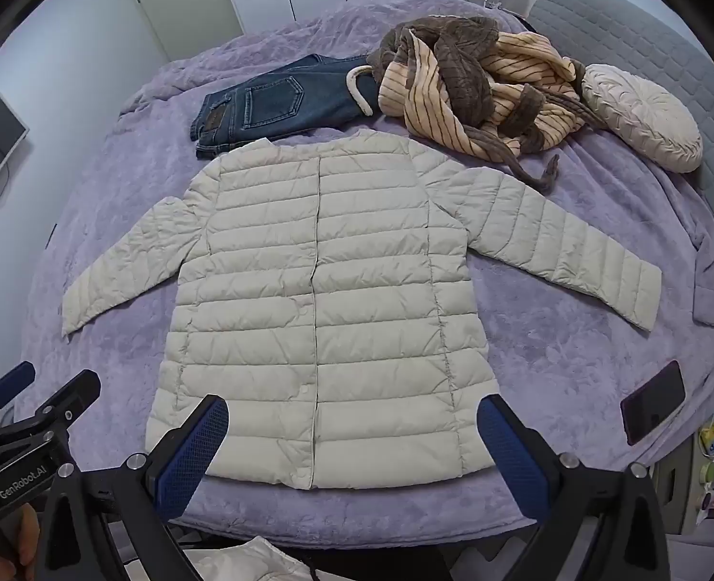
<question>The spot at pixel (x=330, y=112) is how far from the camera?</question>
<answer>Approx. 50.9 centimetres.</answer>
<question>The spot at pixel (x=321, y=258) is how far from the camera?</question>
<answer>Approx. 37.0 centimetres.</answer>
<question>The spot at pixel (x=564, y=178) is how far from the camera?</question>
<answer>Approx. 42.3 centimetres.</answer>
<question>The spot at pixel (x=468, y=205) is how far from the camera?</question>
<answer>Approx. 38.9 centimetres.</answer>
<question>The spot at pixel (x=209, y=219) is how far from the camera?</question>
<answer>Approx. 42.6 centimetres.</answer>
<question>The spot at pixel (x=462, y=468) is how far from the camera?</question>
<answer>Approx. 24.1 centimetres.</answer>
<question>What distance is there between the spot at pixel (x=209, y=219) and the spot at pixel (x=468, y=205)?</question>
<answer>Approx. 39.8 centimetres.</answer>
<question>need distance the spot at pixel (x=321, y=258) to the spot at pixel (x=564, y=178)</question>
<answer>Approx. 46.8 centimetres.</answer>
